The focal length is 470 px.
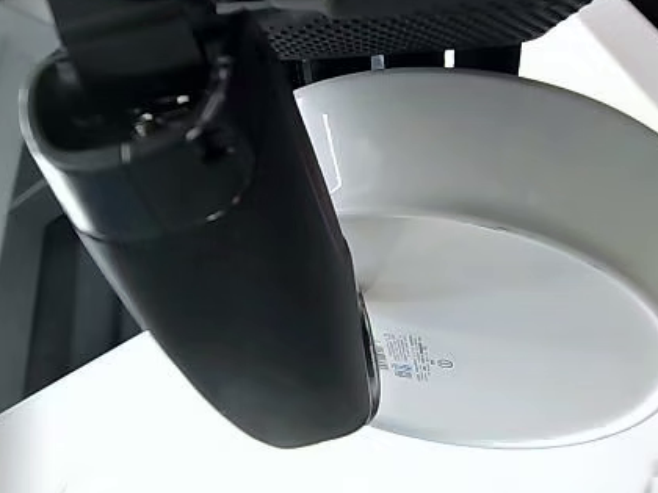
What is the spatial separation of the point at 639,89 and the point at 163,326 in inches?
15.74

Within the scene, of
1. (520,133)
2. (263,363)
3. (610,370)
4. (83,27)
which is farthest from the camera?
(610,370)

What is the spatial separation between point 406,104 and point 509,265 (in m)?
0.057

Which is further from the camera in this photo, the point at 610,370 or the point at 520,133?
the point at 610,370

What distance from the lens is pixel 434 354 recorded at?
7.15 inches

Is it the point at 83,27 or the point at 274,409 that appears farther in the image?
the point at 274,409

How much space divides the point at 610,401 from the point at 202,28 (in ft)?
0.589

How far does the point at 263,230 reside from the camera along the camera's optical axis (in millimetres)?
59

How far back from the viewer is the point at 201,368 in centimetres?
7.3

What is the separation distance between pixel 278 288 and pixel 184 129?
25 mm

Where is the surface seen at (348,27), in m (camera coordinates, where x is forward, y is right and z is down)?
(0.077, 0.003, -0.037)

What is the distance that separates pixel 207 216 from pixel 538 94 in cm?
9.1

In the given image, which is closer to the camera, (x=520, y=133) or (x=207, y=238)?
(x=207, y=238)

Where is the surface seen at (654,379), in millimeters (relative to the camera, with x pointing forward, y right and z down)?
(144, 102, 42)

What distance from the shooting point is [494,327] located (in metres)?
0.163

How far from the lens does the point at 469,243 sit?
129mm

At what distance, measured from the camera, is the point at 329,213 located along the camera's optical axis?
0.070m

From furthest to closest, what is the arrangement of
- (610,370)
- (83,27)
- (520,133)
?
(610,370) → (520,133) → (83,27)

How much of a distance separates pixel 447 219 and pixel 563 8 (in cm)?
5.5

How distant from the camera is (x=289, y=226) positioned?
0.202 ft

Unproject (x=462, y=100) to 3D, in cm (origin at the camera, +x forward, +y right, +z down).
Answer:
(10.8, 3.2, -3.5)

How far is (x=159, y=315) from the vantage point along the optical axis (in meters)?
0.065

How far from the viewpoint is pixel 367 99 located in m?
0.111
